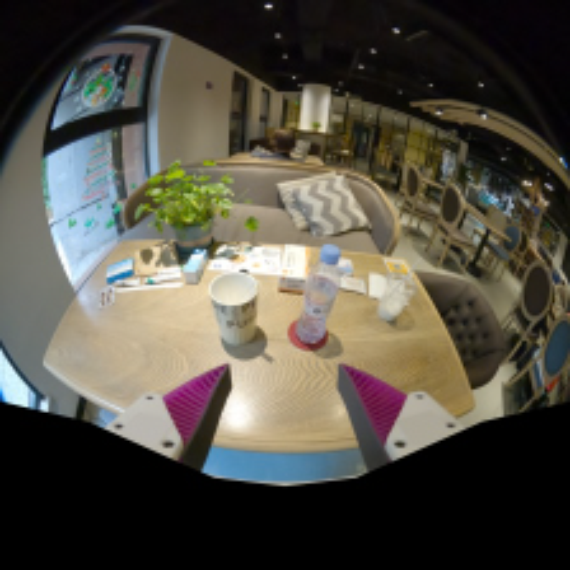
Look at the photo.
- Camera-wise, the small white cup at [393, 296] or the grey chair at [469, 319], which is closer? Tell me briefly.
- Closer: the small white cup
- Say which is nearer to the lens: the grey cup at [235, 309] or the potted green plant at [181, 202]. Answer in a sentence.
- The grey cup is nearer the lens.
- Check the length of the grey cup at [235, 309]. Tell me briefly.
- close to 14.4 centimeters
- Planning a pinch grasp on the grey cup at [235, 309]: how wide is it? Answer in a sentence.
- It measures about 7.2 centimeters.
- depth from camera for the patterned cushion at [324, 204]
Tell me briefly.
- Roughly 130.1 centimeters from the viewpoint.
